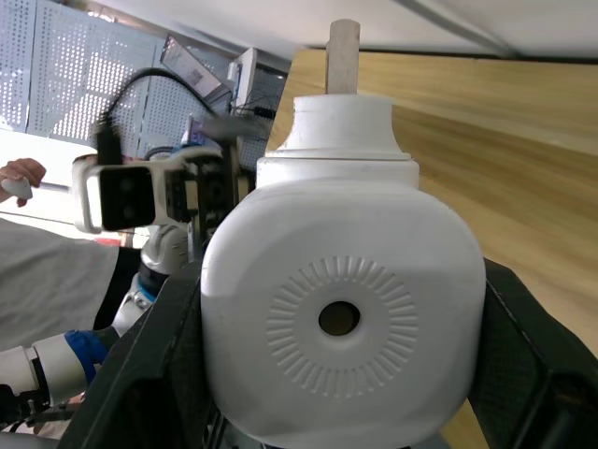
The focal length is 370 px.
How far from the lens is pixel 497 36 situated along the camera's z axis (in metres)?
0.27

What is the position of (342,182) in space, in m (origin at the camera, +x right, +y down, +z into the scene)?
(0.008, -0.008, 0.071)

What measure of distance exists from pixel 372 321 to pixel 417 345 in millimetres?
10

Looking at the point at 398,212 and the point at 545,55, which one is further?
the point at 545,55

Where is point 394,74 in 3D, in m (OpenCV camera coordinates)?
(0.102, -0.160, 0.391)

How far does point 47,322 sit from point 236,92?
2.386ft

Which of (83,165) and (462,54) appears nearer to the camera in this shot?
(83,165)

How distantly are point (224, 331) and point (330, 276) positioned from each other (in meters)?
0.02

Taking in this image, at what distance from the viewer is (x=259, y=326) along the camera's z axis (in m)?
0.07

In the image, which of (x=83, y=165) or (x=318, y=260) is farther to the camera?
(x=83, y=165)

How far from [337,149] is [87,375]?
366 mm

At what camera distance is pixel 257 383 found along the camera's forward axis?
7.2 cm

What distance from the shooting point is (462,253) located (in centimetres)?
7.0

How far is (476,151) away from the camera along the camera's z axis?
29.7 cm

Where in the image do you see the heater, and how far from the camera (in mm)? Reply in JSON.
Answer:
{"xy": [340, 318], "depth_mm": 74}

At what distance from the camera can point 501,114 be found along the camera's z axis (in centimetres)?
28.2

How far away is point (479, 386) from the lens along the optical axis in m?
0.08

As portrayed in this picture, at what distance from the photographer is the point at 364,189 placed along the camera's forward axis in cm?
6.9
